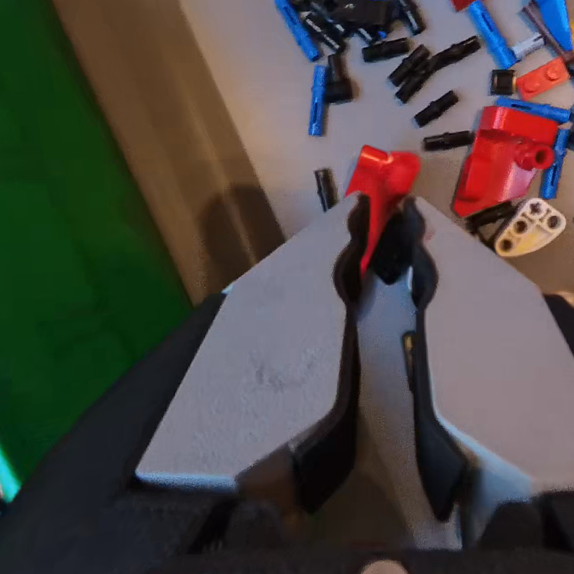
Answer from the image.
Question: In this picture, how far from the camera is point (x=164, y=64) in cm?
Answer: Roughly 19.0 cm.

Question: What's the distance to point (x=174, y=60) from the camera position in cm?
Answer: Roughly 18.9 cm.

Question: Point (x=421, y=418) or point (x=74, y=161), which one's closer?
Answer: Point (x=421, y=418).

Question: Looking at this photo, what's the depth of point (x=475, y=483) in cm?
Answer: Roughly 6.8 cm.

